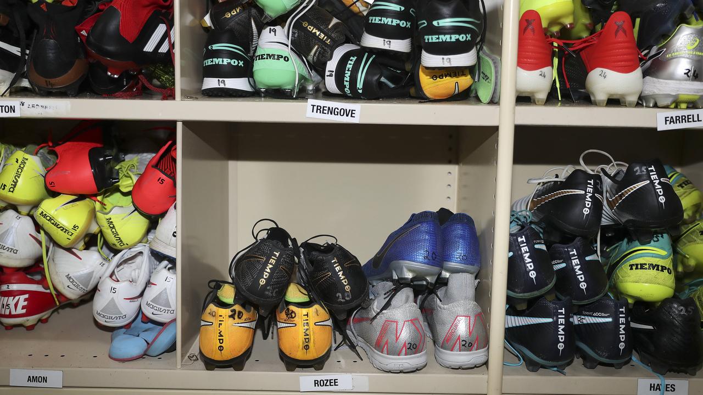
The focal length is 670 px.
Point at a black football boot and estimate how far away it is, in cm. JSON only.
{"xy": [527, 264], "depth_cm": 82.9}
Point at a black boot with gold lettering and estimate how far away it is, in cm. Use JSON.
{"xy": [264, 267], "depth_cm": 82.5}
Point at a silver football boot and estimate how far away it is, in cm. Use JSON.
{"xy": [456, 323], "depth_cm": 82.7}
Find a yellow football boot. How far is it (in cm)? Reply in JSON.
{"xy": [121, 212], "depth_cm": 92.4}
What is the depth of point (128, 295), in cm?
90.1
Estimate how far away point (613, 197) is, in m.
0.851
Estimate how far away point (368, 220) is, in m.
1.074
